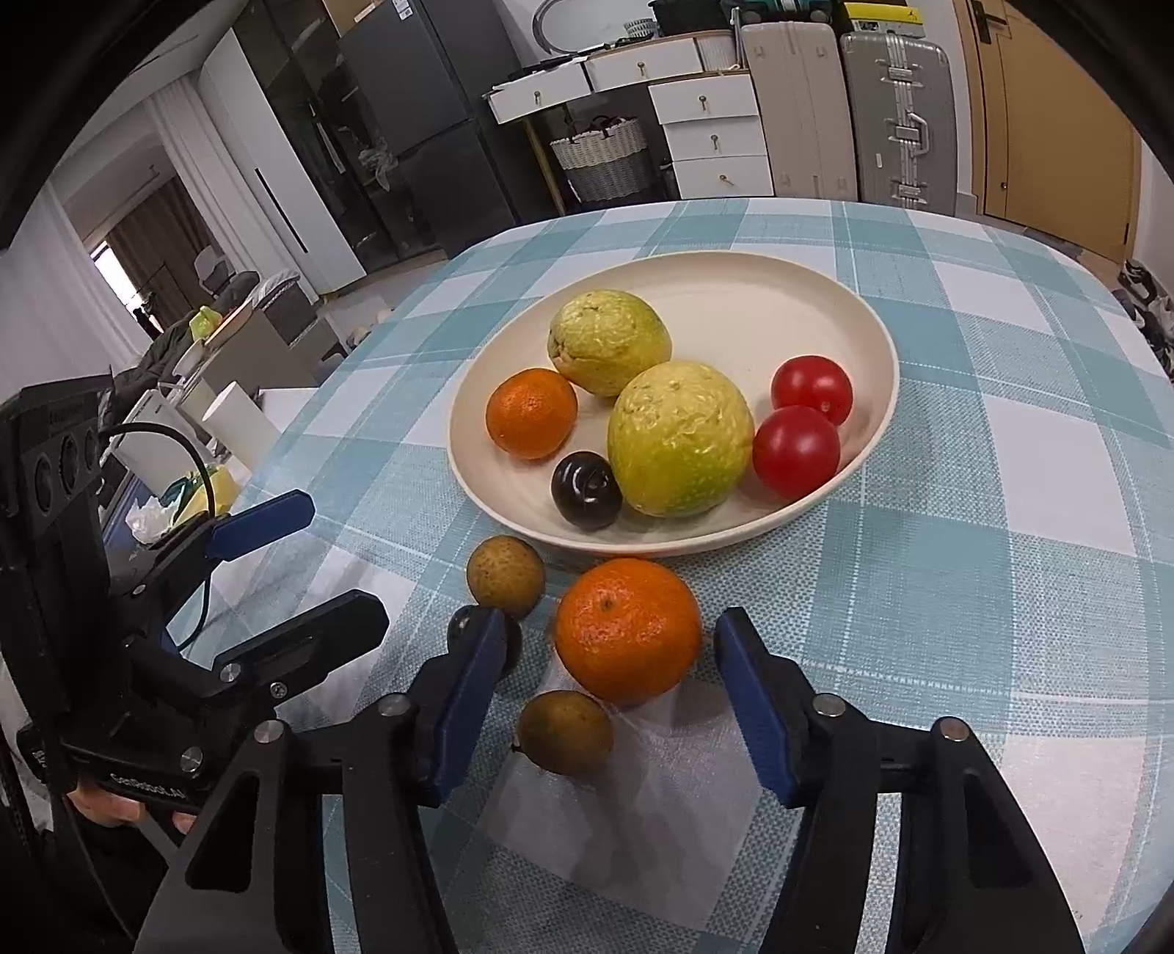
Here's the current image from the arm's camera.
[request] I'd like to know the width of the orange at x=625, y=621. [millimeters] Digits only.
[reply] 38
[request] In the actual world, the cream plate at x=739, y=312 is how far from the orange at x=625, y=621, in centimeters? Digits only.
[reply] 17.8
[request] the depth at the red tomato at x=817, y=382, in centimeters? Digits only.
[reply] 13.8
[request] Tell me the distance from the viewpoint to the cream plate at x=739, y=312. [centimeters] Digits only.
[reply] 21.2
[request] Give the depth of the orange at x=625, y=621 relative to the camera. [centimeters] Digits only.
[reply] 10.9
